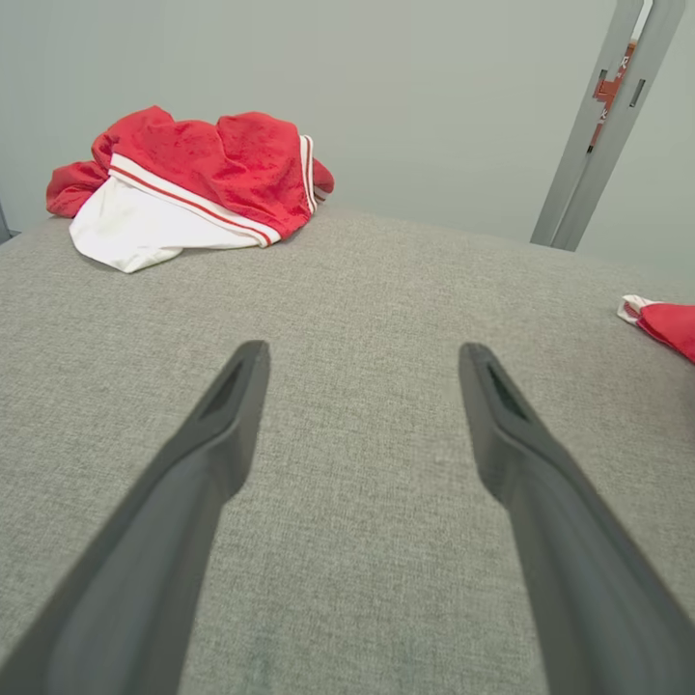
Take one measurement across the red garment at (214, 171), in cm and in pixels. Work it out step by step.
Actual span ~ 23.2 cm
Edges: (93, 154), (332, 189)
Apparent span = sqrt((332 - 93)**2 + (189 - 154)**2) = 242 px
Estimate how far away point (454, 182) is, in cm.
72.0
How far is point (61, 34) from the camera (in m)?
0.686
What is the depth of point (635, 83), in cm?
60.8
